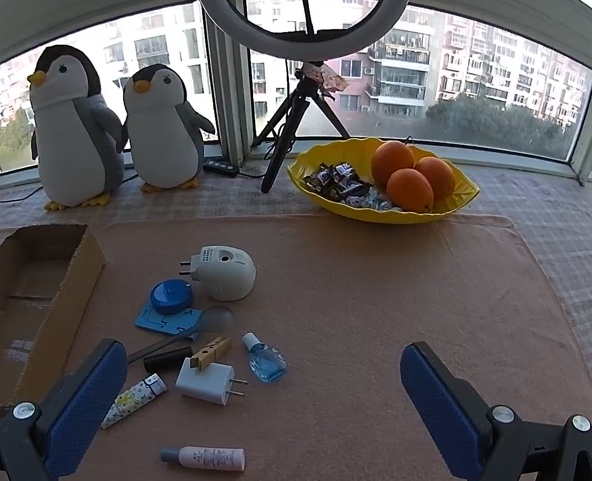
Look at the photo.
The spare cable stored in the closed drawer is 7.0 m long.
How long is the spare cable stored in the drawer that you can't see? The spare cable in the drawer is 7.0 m long.
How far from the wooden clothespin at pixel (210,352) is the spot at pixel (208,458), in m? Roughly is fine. About 0.10 meters.
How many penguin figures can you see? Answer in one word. Two
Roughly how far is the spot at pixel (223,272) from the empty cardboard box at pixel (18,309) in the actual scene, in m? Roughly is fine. About 0.31 meters.
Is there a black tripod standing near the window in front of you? Yes, a black tripod is standing near the window.
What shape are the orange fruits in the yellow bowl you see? Round, like balls
